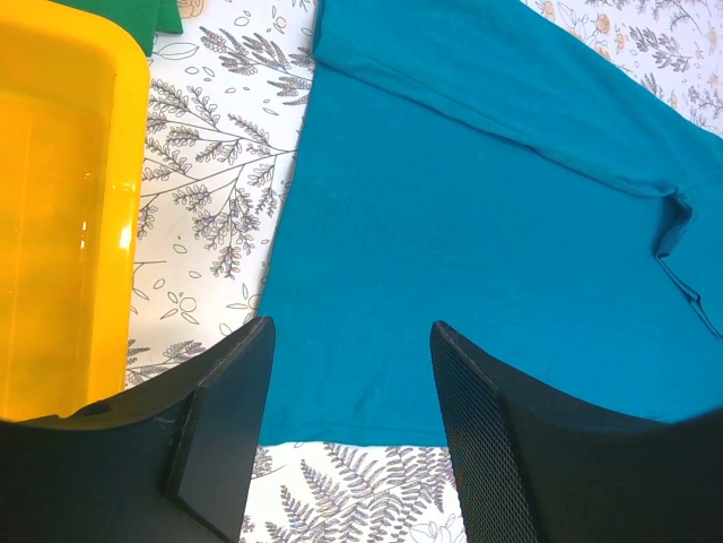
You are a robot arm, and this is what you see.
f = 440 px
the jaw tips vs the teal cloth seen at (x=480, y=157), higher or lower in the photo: Lower.
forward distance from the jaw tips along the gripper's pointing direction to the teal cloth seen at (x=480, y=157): 19.0cm.
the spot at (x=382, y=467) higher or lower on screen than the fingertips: Lower.
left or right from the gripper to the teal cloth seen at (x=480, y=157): Right.
